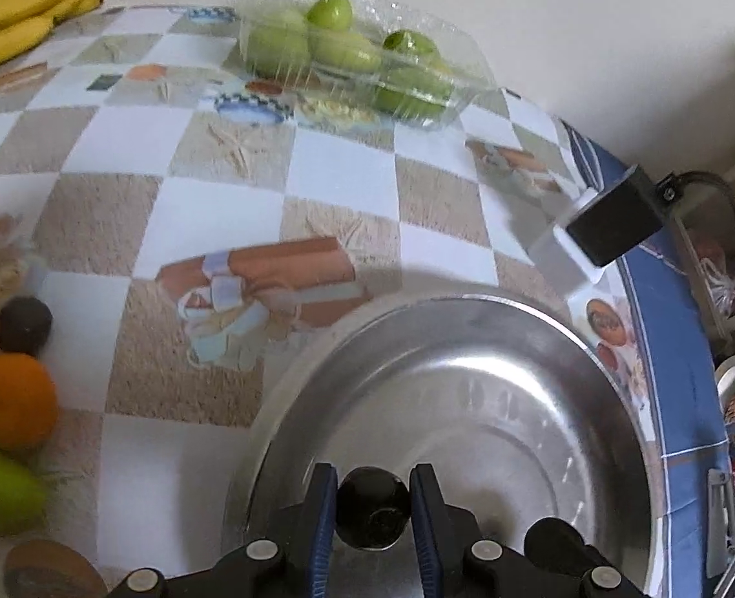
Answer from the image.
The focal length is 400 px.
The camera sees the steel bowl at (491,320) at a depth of 18.7 cm.
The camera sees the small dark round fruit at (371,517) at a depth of 10.4 cm.
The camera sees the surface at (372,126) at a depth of 26.2 cm.
